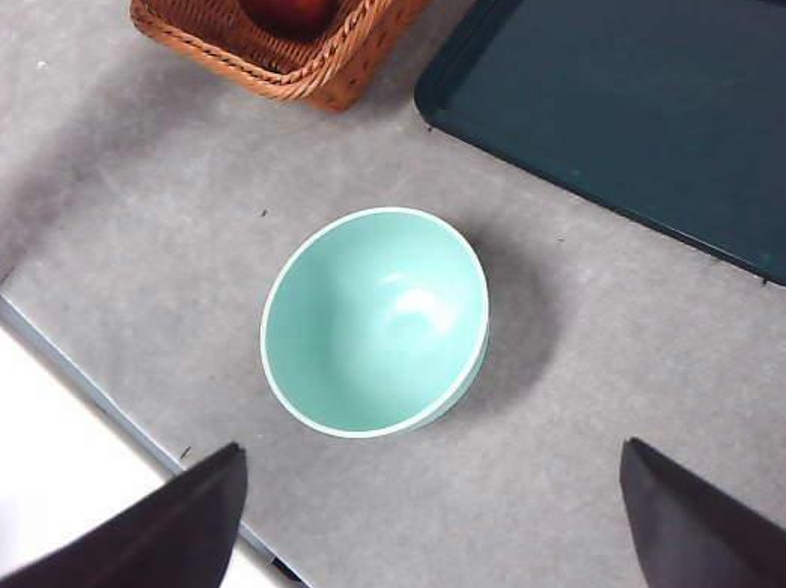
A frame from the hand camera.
Q: Before grasping, the arm should get the dark green tray at x=717, y=103 into the image centre. Should the camera yaw right or left?
A: Right
Q: Imagine arms parked at each side of the frame. Which arm, right or left, would need to stretch more to reach the dark green tray at x=717, y=103?
A: Left
